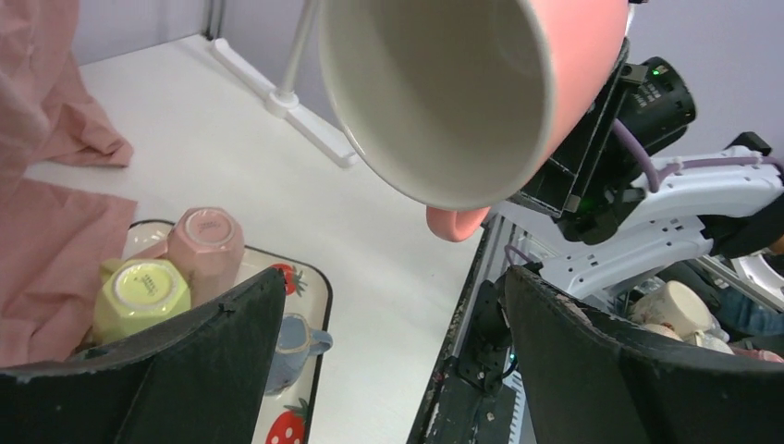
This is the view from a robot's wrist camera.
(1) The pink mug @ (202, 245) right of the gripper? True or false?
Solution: false
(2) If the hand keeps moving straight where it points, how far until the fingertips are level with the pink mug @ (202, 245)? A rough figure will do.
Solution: Still 15 cm.
